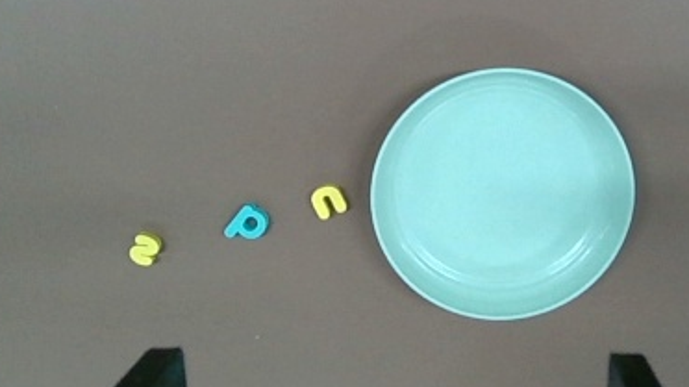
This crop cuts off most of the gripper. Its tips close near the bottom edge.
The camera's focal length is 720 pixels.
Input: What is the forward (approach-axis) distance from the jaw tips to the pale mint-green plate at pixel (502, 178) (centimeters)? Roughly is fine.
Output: About 39 cm along the axis.
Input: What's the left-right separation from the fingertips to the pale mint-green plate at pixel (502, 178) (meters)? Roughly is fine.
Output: Something like 0.05 m to the right.
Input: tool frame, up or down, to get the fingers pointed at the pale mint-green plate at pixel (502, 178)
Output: It's down in the gripper's frame.
